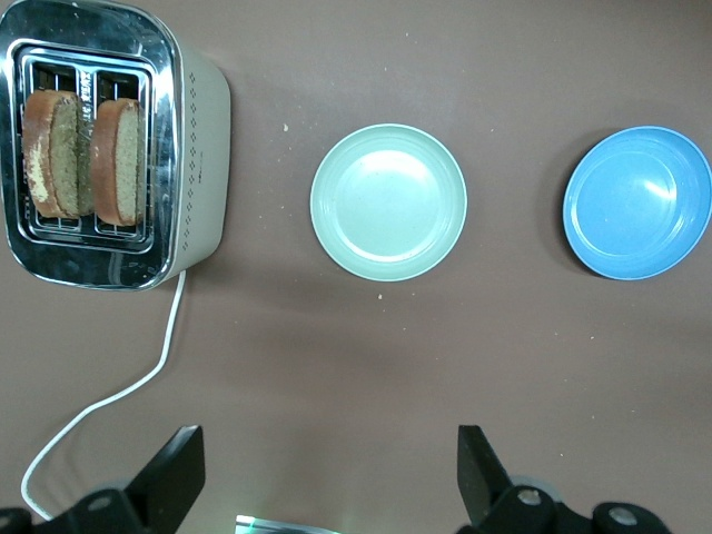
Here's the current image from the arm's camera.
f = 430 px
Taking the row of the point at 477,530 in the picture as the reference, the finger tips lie above it.
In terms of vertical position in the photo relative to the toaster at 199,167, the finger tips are further down.
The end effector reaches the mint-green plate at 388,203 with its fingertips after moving 4.7 cm right, 11.6 cm up and 41.0 cm forward.
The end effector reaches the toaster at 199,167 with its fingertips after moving 15.2 cm left, 14.3 cm up and 28.2 cm forward.
